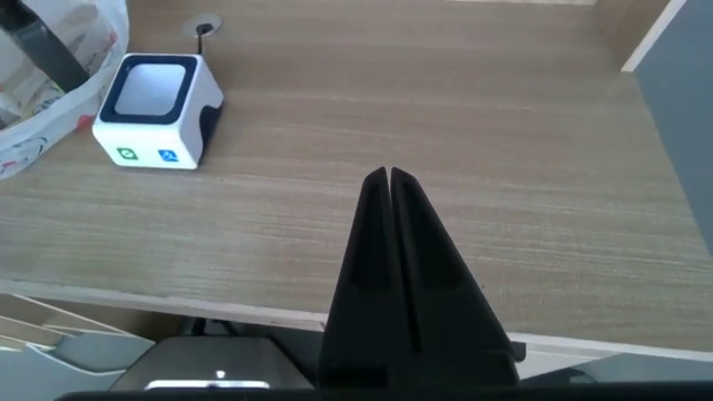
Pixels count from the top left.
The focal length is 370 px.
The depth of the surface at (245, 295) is 33 centimeters.
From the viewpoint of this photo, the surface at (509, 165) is 40 centimeters away.
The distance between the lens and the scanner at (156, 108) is 37 centimeters.
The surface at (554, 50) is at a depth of 50 centimeters.
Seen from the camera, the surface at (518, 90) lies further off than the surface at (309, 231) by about 10 centimeters.
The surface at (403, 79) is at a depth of 47 centimeters.
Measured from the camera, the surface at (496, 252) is 35 centimeters away.
